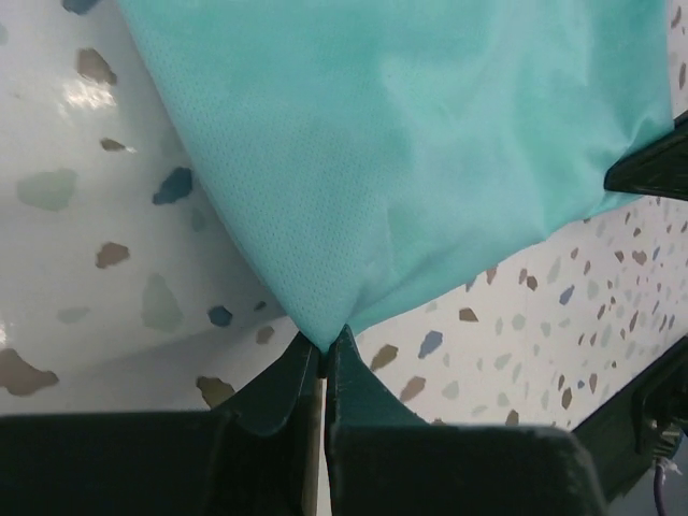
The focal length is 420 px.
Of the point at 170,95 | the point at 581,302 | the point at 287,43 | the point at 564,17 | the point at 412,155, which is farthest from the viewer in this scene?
the point at 581,302

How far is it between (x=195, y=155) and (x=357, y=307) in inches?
2.97

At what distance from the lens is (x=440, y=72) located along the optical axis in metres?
0.178

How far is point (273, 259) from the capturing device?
13.2 centimetres

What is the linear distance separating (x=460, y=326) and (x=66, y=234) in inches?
7.48

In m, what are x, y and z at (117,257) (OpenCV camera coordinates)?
(-0.075, -0.001, 0.133)

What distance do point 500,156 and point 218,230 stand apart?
0.135m

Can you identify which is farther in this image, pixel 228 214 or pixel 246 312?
pixel 246 312

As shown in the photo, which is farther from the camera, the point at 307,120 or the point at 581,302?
the point at 581,302

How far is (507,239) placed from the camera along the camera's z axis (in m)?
0.206

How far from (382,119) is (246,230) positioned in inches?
2.68

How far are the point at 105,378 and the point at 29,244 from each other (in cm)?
4.9

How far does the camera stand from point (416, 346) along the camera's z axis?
0.218 m

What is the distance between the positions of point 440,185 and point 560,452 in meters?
0.152

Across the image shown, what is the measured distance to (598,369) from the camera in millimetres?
350

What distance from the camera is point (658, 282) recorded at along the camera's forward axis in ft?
1.285

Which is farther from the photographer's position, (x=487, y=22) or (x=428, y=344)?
(x=428, y=344)

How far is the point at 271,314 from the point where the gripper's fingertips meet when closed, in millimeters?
31

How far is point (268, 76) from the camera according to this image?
5.40 inches

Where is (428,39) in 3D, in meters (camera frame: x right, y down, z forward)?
(0.032, -0.092, 0.172)

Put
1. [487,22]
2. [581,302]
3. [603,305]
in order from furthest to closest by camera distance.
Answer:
[603,305]
[581,302]
[487,22]

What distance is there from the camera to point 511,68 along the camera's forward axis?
20.3 cm

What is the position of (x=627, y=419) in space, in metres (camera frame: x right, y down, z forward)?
(0.264, 0.151, 0.395)

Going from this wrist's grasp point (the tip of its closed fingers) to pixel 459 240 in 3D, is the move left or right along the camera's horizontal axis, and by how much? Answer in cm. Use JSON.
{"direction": "right", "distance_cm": 5.6}

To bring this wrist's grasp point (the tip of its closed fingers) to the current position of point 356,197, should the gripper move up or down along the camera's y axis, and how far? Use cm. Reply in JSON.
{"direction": "up", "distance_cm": 4.7}

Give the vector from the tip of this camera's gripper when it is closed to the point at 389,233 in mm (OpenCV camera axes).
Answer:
(23, -35, 10)

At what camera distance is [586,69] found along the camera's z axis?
22.6cm
